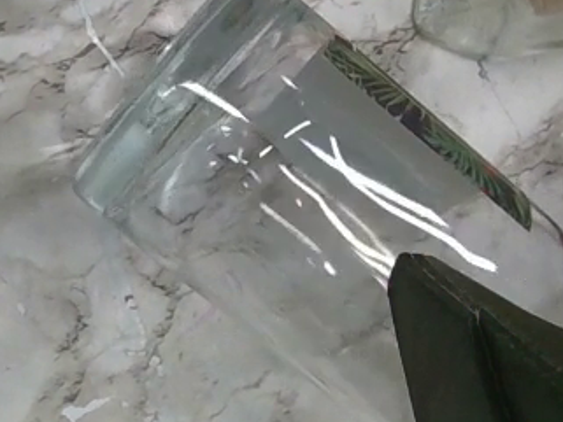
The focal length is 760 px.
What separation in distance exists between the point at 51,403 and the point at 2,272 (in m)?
0.051

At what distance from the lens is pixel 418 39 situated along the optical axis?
34.0cm

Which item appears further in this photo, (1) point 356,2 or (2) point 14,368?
(1) point 356,2

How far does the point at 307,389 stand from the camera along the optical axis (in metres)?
0.321

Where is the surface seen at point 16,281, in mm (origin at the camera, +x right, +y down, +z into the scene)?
(-94, 25, 262)

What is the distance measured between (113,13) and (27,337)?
122 mm

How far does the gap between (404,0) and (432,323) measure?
23.6cm

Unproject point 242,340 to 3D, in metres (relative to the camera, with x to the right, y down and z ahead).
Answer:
(-0.016, 0.051, 0.305)

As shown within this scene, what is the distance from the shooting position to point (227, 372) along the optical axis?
30.2 cm

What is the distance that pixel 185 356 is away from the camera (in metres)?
0.293

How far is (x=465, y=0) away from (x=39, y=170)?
0.682ft

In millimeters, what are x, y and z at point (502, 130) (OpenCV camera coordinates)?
(102, -38, 365)

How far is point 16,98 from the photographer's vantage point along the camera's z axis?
25.9cm

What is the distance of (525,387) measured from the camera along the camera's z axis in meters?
0.094

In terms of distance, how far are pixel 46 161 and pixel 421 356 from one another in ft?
0.572

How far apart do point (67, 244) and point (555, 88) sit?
0.812ft

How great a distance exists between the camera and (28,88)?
26.1 cm

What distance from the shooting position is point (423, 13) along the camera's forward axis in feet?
1.120

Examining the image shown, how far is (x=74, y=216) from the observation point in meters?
0.271
